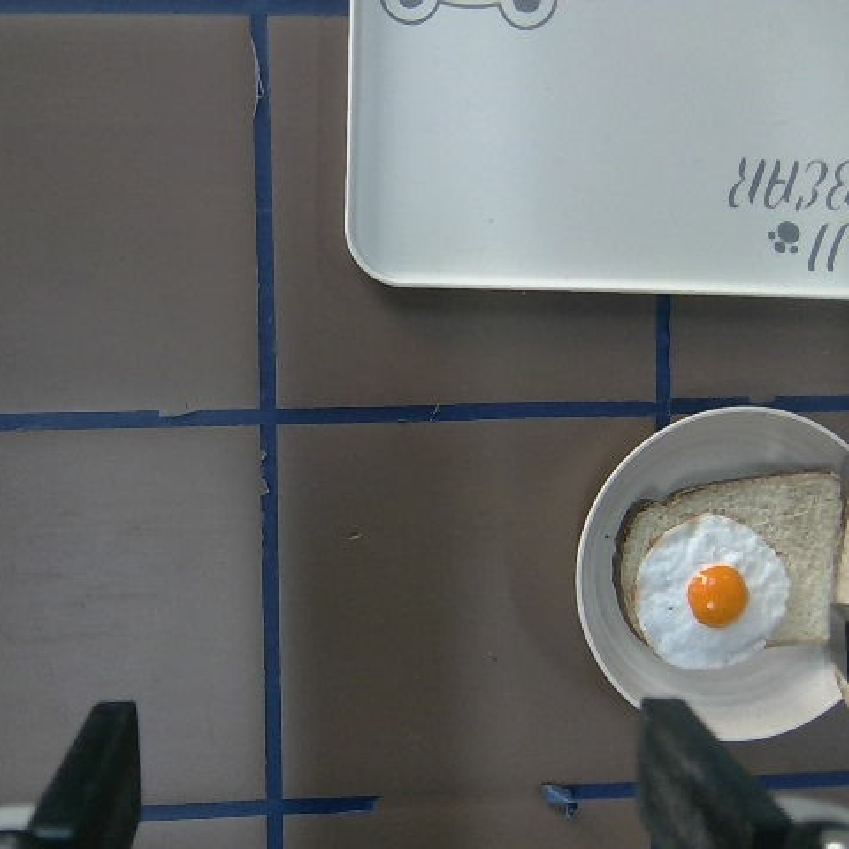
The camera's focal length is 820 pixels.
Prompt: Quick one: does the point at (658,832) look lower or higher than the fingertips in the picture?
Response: The point at (658,832) is lower in the picture.

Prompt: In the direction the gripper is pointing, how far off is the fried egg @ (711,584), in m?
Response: Around 0.307 metres to go.

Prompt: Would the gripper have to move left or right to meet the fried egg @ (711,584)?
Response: Looks like right.

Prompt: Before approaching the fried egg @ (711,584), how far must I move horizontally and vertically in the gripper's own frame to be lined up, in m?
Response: The gripper should go 0.212 metres right and 0.068 metres down.

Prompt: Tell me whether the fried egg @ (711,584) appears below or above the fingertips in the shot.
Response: In the shot, the fried egg @ (711,584) is above the fingertips.

